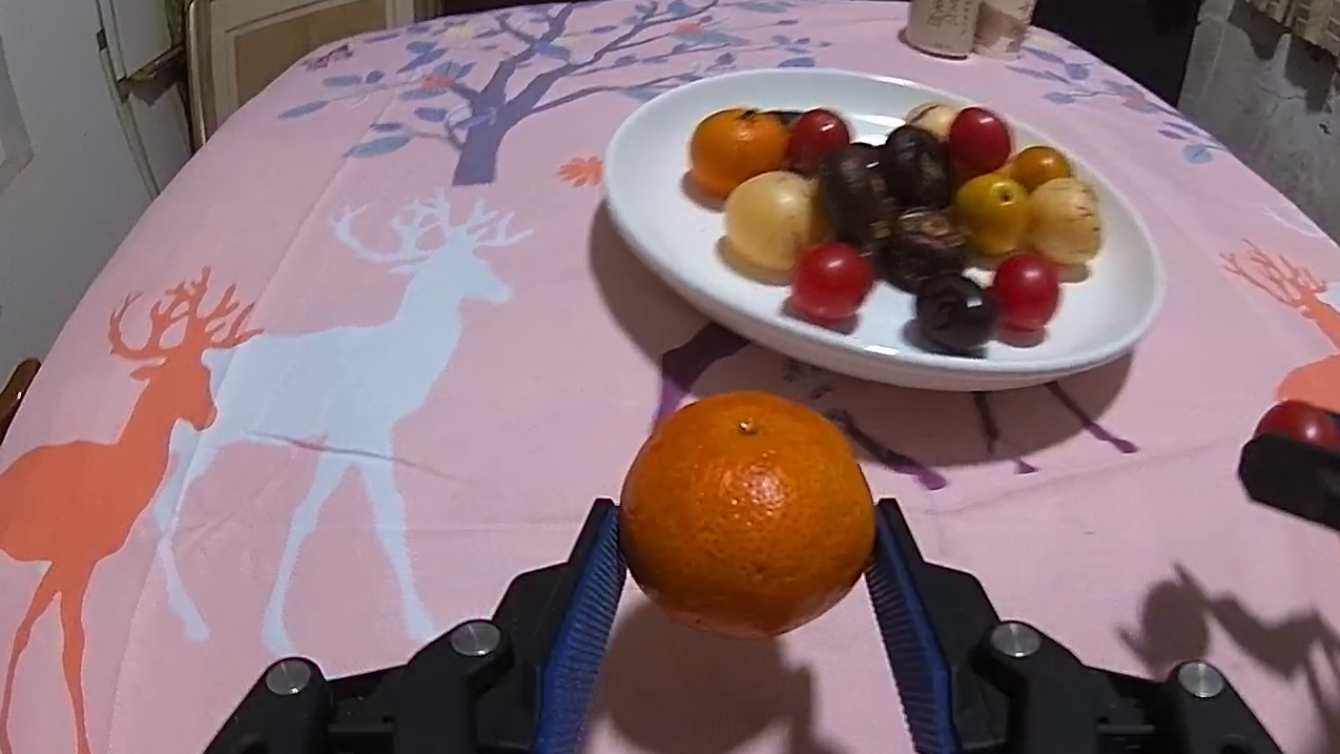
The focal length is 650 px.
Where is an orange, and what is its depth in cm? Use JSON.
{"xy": [748, 514], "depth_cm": 9.9}
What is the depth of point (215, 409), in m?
0.185
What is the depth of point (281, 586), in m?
0.146
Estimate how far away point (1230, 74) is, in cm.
125.9
